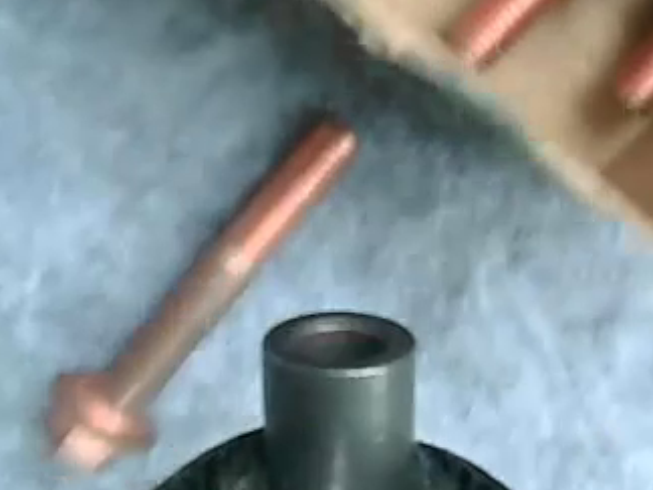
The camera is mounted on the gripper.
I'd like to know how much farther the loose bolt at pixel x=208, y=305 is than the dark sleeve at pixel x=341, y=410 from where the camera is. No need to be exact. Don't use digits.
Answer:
Five centimetres
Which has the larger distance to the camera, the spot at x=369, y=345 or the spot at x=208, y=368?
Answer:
The spot at x=208, y=368
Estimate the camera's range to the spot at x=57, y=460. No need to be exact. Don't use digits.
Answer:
Seventeen centimetres
